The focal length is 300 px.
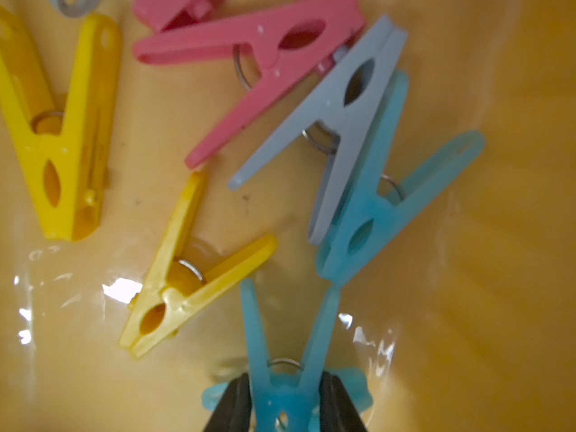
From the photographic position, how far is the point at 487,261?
0.088 m

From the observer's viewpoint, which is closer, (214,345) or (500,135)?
(500,135)

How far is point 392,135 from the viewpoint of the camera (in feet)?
0.260

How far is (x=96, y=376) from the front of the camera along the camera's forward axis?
0.360 feet

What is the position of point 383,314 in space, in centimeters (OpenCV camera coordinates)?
(3.3, 3.2, 10.5)

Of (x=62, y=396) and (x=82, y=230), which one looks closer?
(x=82, y=230)

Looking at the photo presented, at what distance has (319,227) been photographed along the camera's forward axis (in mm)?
86

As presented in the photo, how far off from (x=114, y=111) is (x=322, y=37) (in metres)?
0.062

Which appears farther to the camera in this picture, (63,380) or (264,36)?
(63,380)

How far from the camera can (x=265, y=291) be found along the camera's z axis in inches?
4.05

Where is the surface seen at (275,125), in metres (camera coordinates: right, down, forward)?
(-0.004, -0.025, 0.091)

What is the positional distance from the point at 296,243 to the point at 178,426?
0.271 feet

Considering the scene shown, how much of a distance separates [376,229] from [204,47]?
0.062 meters

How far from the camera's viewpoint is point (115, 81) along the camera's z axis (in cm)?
8.6

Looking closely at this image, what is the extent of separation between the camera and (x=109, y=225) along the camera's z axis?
97 millimetres

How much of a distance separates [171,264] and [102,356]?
0.163 feet

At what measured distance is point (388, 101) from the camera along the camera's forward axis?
7.7cm

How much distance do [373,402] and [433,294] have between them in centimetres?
4.6

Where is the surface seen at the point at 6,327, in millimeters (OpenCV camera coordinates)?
(-94, 35, 100)

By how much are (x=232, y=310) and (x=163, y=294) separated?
0.025 meters

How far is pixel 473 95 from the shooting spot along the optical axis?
90mm
